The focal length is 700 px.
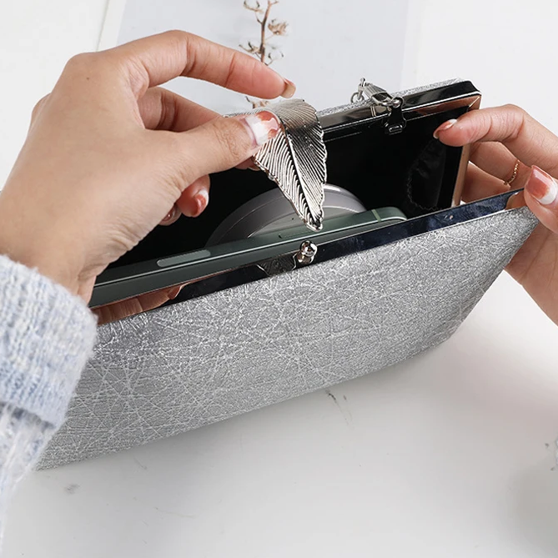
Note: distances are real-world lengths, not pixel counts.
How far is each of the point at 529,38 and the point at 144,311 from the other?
0.66m

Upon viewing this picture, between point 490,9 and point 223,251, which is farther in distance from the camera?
point 490,9

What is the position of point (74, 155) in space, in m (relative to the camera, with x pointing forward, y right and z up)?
(0.33, -0.10, 0.06)

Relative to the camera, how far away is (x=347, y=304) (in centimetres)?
45

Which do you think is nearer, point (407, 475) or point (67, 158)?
point (67, 158)

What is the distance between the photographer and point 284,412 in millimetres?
564

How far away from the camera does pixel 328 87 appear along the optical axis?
754mm

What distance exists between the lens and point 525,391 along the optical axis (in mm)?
585

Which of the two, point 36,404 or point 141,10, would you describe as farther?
point 141,10

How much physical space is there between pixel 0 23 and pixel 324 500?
0.62m

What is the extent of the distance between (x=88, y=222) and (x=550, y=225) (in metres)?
0.30

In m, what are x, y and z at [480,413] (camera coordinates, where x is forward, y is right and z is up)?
(0.57, 0.16, -0.11)

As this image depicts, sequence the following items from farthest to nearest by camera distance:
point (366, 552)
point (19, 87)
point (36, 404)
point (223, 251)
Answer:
point (19, 87) > point (366, 552) > point (223, 251) > point (36, 404)

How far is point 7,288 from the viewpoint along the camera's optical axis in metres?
0.30

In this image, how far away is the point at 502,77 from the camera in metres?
0.80

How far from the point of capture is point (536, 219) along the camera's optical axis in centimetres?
47

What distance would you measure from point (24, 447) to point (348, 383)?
0.31 metres

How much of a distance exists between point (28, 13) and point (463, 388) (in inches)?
24.5

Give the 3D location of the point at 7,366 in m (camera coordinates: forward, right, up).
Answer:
(0.30, -0.12, -0.04)

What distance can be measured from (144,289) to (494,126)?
0.28 meters

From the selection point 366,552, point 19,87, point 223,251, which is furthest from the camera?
point 19,87

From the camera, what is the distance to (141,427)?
19.7 inches

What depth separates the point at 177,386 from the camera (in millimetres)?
459
